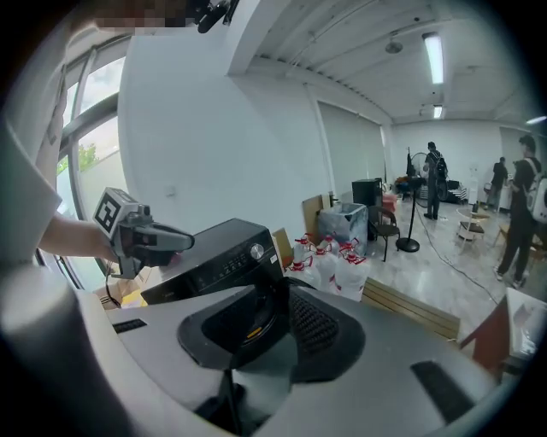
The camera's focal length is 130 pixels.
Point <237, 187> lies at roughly 1.240 metres from the camera.
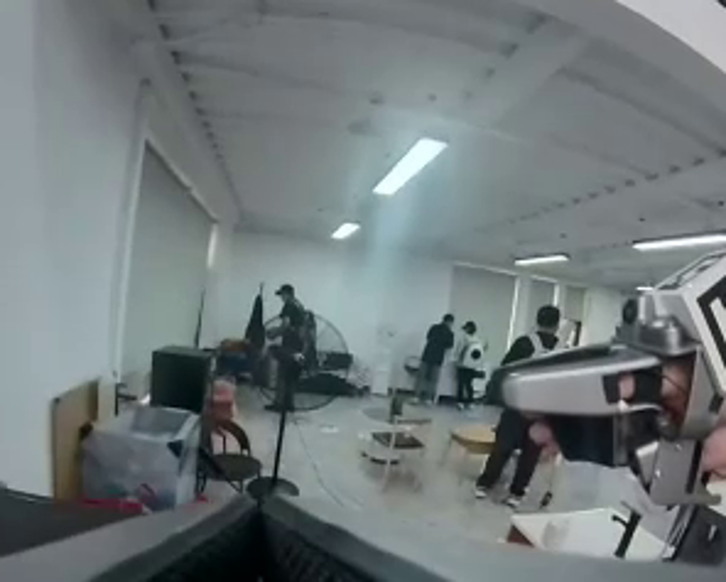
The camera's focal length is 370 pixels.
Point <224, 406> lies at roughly 3.186 metres from the camera.
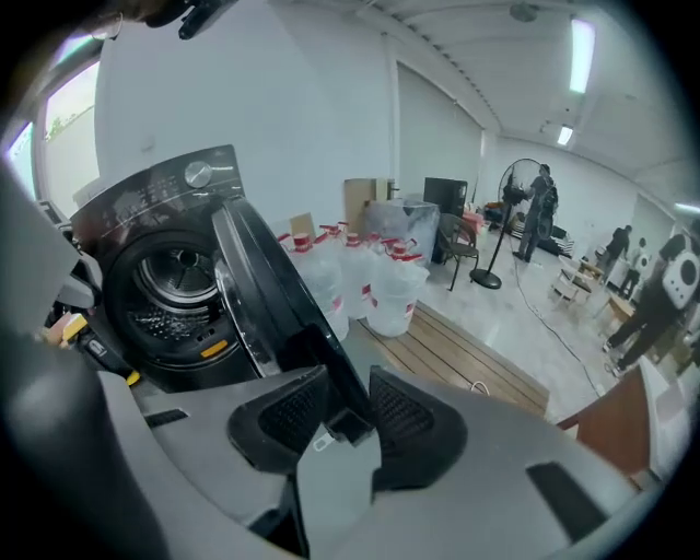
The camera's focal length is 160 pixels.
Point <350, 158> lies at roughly 1.238 metres from the camera.
